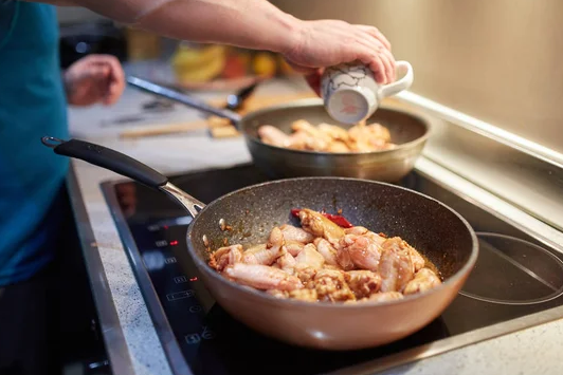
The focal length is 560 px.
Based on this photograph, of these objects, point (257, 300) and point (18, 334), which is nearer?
point (257, 300)

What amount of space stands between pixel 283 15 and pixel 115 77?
0.68 metres

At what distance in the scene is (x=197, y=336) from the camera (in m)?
0.68

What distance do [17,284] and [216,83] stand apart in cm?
102

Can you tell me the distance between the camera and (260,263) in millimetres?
785

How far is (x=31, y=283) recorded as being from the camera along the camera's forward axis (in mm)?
1201

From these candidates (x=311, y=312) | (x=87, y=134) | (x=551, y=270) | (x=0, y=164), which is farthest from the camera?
(x=87, y=134)

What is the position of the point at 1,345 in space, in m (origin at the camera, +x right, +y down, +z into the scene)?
(-0.61, 0.35, 1.21)

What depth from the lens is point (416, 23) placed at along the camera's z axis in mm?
1260

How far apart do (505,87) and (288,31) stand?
46 centimetres

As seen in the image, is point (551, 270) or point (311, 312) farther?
point (551, 270)

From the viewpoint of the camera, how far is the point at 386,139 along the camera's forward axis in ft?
3.96

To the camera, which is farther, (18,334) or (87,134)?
(87,134)

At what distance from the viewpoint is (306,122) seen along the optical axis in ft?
4.36

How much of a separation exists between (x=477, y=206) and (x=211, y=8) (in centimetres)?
60

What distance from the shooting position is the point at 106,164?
834 millimetres

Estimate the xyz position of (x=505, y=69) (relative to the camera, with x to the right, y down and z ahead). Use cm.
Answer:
(42, -22, 106)

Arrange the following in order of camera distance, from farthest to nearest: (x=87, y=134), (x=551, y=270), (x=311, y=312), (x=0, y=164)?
(x=87, y=134) → (x=0, y=164) → (x=551, y=270) → (x=311, y=312)

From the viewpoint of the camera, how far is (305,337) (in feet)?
1.97

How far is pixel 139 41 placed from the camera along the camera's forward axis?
7.84 ft

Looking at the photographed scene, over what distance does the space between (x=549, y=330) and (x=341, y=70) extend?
50 cm

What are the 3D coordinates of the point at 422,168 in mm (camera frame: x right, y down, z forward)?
(317, -43, 1262)

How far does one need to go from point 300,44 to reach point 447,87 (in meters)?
0.48
